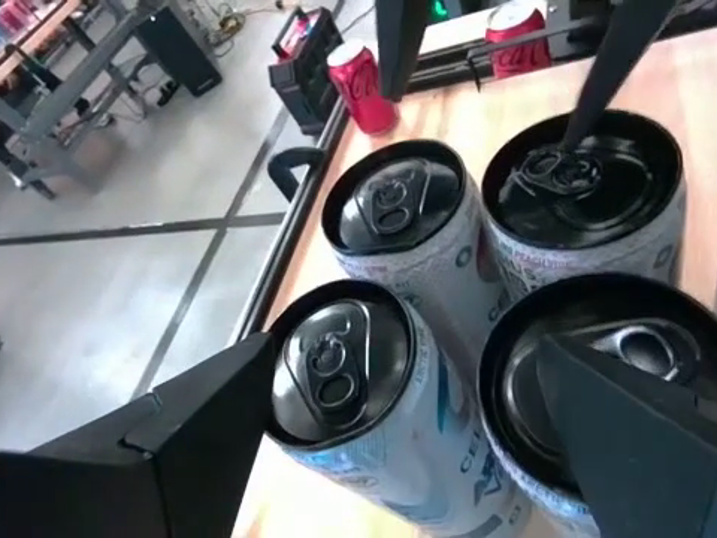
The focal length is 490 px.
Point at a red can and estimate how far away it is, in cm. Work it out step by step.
Position in the image: (351, 60)
Endpoints: (341, 44), (384, 131)
Size in the image = √((384 - 341)² + (131 - 44)²) = 97 px
True size ≈ 13.2 cm
Depth = focal length × true size / size in the image = 490 × 13.2 / 97 = 66.7 cm
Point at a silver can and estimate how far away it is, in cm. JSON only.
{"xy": [583, 206], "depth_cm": 13.2}
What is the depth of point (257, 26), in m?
3.836
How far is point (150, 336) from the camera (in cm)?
212.7
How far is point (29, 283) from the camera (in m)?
2.919
